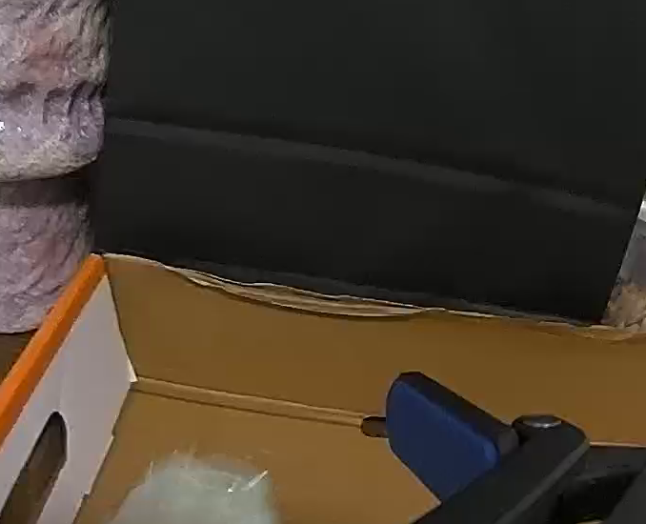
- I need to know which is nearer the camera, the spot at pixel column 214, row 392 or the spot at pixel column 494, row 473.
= spot at pixel column 494, row 473
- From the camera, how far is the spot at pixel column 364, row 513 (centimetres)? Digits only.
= 29.2
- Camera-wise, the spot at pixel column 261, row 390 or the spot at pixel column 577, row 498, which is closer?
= spot at pixel column 577, row 498
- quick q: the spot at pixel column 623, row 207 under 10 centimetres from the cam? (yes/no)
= no
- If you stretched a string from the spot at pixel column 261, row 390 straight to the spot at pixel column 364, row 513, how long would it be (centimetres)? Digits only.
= 7.9
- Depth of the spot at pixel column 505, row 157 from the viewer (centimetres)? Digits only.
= 30.9
